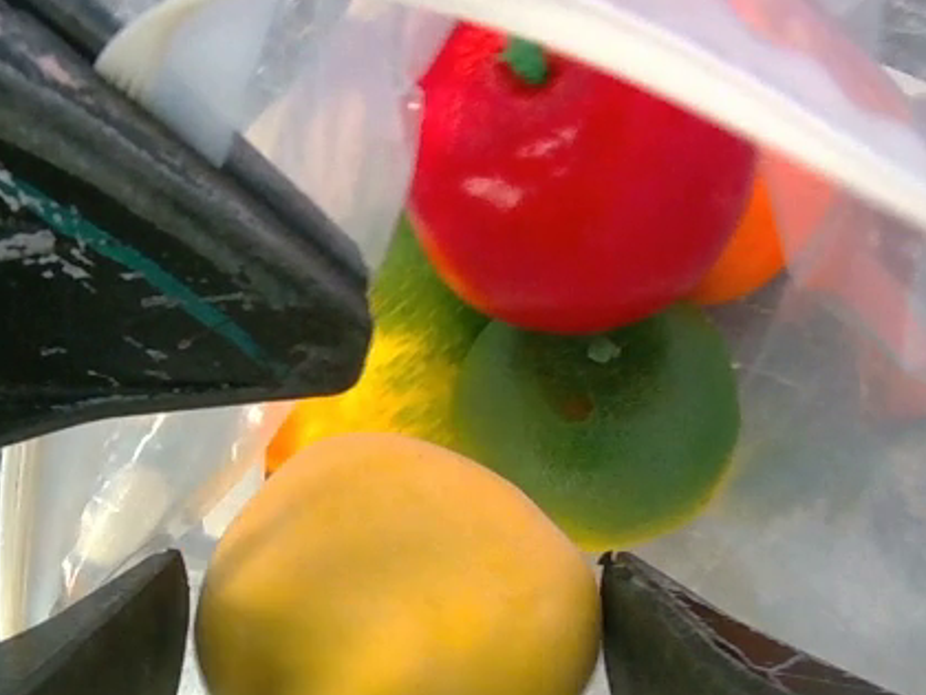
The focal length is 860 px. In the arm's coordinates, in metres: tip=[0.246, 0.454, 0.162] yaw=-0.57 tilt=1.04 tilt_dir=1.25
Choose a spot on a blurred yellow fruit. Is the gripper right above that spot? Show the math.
Blurred yellow fruit: pixel (400, 629)
Going straight down, the gripper lands at: (390, 563)
Offset right in the picture ≈ 0.015 m
Offset up in the picture ≈ -0.008 m
Picture right, in the arm's axes = (cos(yaw), sin(yaw)) = (cos(-0.57), sin(-0.57)) = (0.842, -0.540)
Picture up, in the arm's axes = (-sin(yaw), cos(yaw)) = (0.540, 0.842)
Move = offset right × picture right + offset up × picture up = 0.015 × (0.842, -0.540) + (-0.008) × (0.540, 0.842) = (0.008, -0.015) m
Target = tip + move = (0.246, 0.454) + (0.008, -0.015) = (0.254, 0.439) m
Length of the move = √(0.008² + (-0.015)²) = 0.017 m
Lined up (within 0.02 m)? 0.017 < 0.02, so yes
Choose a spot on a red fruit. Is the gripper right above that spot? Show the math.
Red fruit: pixel (567, 179)
Going straight down, the gripper lands at: (390, 563)
Offset right in the picture ≈ 0.029 m
Offset up in the picture ≈ 0.072 m
Picture right, in the arm's axes = (cos(yaw), sin(yaw)) = (cos(-0.57), sin(-0.57)) = (0.842, -0.540)
Picture up, in the arm's axes = (-sin(yaw), cos(yaw)) = (0.540, 0.842)
Move = offset right × picture right + offset up × picture up = 0.029 × (0.842, -0.540) + 0.072 × (0.540, 0.842) = (0.063, 0.045) m
Target = tip + move = (0.246, 0.454) + (0.063, 0.045) = (0.309, 0.499) m
Length of the move = √(0.063² + 0.045²) = 0.077 m
Lined up (within 0.02 m)? 0.077 ≥ 0.02, so no
